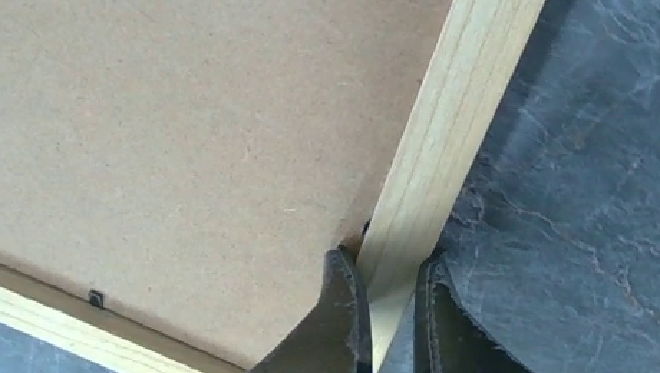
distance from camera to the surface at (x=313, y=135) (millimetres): 143
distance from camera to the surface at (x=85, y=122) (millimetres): 162
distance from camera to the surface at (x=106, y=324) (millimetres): 190
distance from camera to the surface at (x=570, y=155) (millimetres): 131
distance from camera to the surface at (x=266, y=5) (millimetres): 133
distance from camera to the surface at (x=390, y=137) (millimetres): 137
